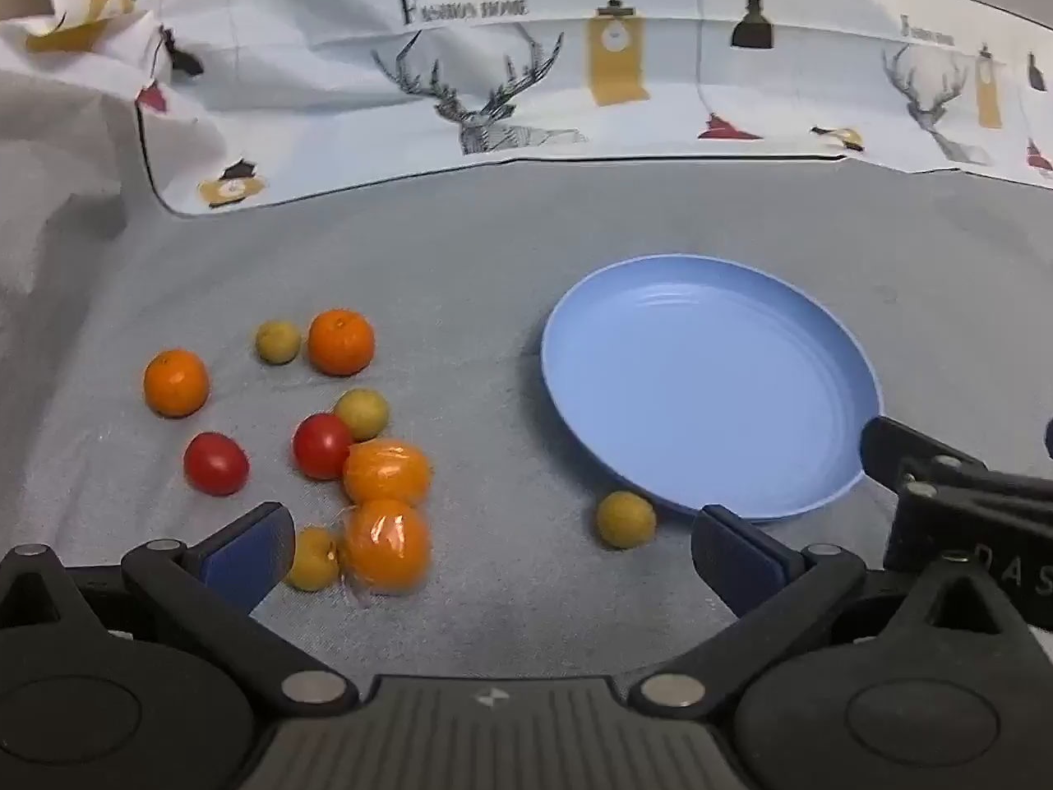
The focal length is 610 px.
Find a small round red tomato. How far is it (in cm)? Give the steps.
Pixel: (320, 448)
Edge pixels: (308, 477), (332, 414)
Apparent size = √((332 - 308)² + (477 - 414)²) = 67 px
Actual size ≈ 3.5 cm
Distance = focal length · actual size / apparent size = 610 · 3.5 / 67 = 31.9 cm
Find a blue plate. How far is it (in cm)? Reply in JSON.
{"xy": [704, 377], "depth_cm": 32.7}
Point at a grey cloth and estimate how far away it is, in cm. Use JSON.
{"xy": [23, 265], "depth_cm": 26.7}
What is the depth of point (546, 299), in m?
0.392
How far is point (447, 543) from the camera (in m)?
0.272
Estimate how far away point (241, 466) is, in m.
0.294
